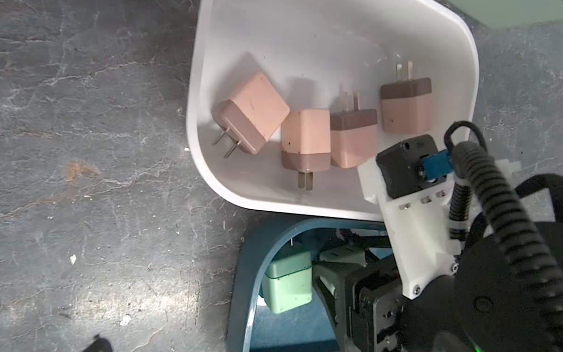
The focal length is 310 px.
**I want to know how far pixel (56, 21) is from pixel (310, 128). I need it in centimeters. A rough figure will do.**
18 cm

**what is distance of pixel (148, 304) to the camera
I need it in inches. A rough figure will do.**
9 in

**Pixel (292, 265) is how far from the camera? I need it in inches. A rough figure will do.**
10 in

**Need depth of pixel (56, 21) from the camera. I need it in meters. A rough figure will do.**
0.20 m

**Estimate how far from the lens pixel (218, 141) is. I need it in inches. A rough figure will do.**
9 in

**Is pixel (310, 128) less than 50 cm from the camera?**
yes

